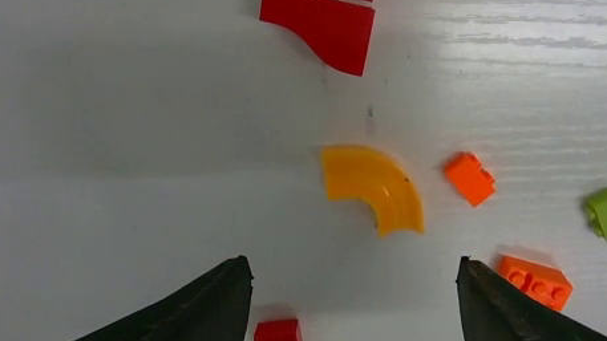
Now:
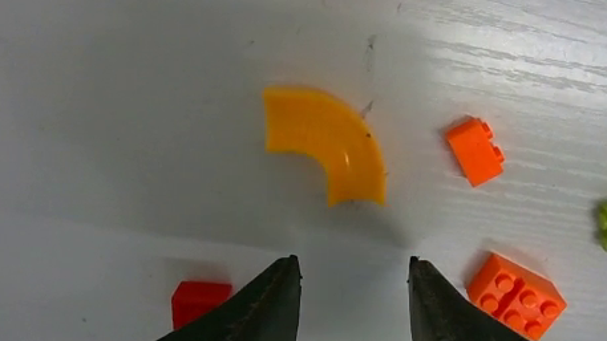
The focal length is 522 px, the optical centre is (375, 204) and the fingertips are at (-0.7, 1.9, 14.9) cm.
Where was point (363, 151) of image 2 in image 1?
[402, 190]
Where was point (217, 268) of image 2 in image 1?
[286, 307]
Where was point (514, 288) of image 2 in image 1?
[526, 281]
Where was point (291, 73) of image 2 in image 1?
[320, 143]
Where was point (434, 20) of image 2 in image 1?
[416, 85]
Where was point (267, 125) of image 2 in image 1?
[326, 182]
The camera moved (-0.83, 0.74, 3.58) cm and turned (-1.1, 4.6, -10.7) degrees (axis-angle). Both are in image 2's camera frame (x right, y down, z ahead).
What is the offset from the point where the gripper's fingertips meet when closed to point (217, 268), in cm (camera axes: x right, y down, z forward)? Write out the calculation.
Match in image 1: (286, 307)
Lens distortion: small
Without the rotation = (286, 307) rotated by (1.1, -4.6, 10.7) degrees = (226, 276)
Shift in x = 226 - 217 = 9 px, too small to triangulate
Estimated depth ~ 16.0 cm
Right of the camera = (x - centre x) * depth / focal length = (217 - 375) * 16.0 / 522 = -4.8 cm
Down from the camera = (y - centre y) * depth / focal length = (268 - 204) * 16.0 / 522 = 2.0 cm
From the fingertips = (right, down, depth) - fingertips = (-4.8, 2.0, 16.0) - (-0.7, 1.9, 14.9) = (-4.1, 0.1, 1.1) cm
Between the fingers? maybe
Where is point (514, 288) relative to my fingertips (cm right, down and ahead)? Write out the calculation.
Match in image 1: (526, 281)
Lens distortion: small
Without the rotation = (526, 281) rotated by (1.1, -4.6, 10.7) degrees = (466, 292)
Shift in x = 466 - 514 = -48 px
Pixels from centre = 466 - 375 = 91 px
Depth = (focal length * move right - pixels from centre * move ahead) / shift = (522 * (-0.83) - 91 * 3.58) / (-48) = (-433.26 - 325.78) / (-48) = -759.04 / (-48) = 15.8 cm
Right of the camera = (x - centre x) * depth / focal length = (514 - 375) * 15.8 / 522 = 4.2 cm
Down from the camera = (y - centre y) * depth / focal length = (288 - 204) * 15.8 / 522 = 2.5 cm
From the fingertips = (right, down, depth) - fingertips = (4.2, 2.5, 15.8) - (-0.7, 1.9, 14.9) = (4.9, 0.6, 0.9) cm
Between the fingers? maybe
